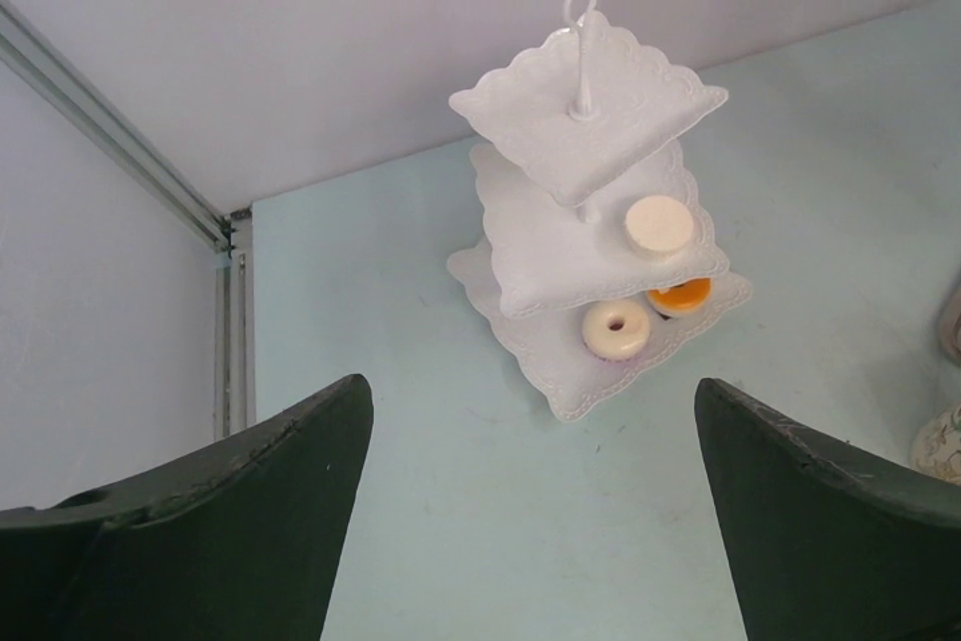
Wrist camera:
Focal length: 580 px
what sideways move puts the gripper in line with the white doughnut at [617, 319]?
85 millimetres right
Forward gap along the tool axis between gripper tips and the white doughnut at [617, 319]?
290 millimetres
